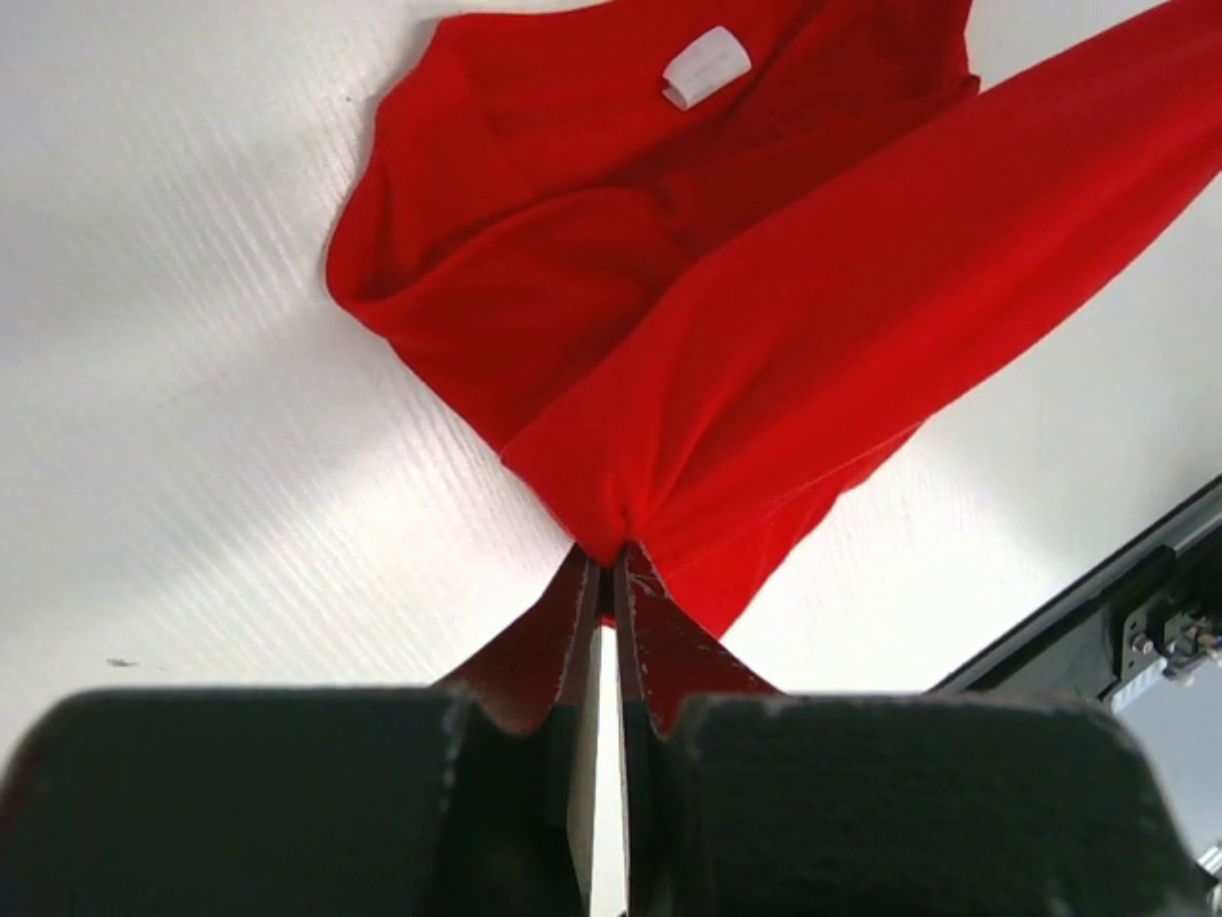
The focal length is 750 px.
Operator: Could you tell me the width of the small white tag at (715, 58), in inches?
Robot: 0.6 inches.
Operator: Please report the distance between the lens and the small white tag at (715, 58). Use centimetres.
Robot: 23.4 centimetres.
